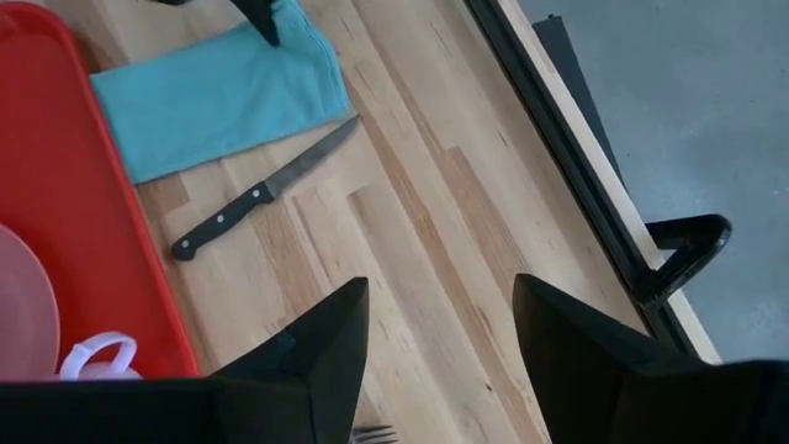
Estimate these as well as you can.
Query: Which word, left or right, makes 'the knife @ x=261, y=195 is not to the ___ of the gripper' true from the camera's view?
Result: right
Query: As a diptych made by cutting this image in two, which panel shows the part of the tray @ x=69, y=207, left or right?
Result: left
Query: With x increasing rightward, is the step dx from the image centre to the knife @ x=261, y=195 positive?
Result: no
